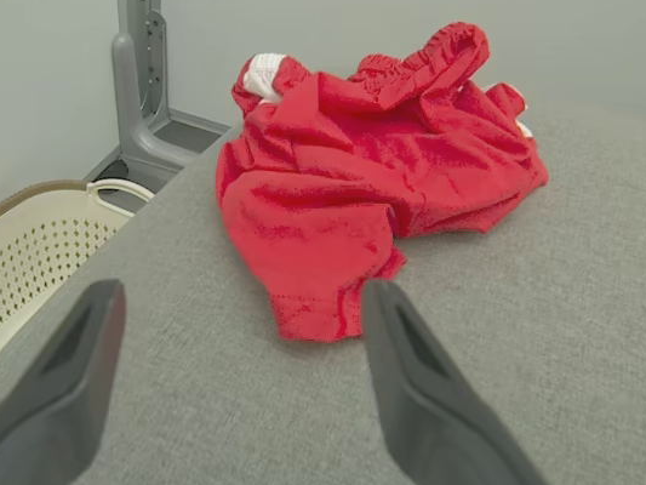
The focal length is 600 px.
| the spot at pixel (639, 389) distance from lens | 10.8 inches |
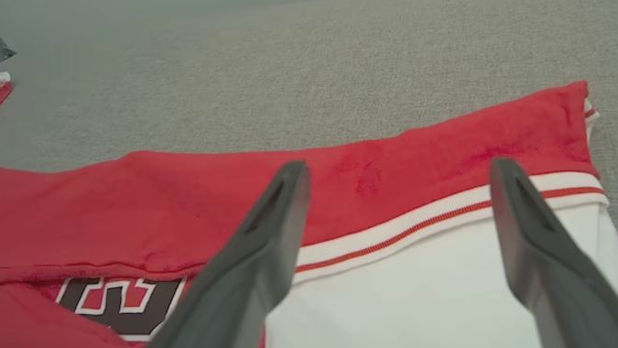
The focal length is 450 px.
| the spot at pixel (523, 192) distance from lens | 3.5 inches |
